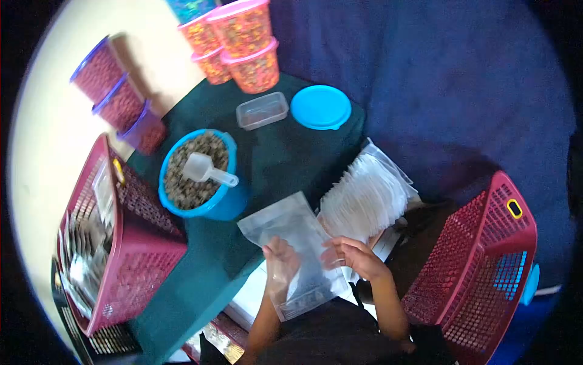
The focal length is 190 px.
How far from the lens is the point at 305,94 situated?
0.618 m

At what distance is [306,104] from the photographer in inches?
23.69

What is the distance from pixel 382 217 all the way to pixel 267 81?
630 millimetres

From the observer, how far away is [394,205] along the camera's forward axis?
1.773 ft

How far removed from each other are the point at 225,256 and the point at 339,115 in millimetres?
559

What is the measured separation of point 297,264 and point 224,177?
210mm

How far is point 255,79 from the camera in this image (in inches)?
23.86

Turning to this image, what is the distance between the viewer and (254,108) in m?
0.632

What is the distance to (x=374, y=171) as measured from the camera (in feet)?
1.920

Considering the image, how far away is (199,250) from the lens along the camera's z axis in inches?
18.53

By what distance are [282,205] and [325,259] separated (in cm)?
13.0

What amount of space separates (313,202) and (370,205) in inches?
7.40

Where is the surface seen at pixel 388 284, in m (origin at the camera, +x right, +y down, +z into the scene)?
(0.166, 0.193, 0.265)

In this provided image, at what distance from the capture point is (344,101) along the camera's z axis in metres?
0.598

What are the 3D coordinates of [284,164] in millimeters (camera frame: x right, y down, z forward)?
(-36, -36, 571)

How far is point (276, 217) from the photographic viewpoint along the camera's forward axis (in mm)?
341

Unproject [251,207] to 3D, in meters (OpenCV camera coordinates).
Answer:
(-0.126, 0.088, 0.514)

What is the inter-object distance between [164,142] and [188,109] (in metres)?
0.217
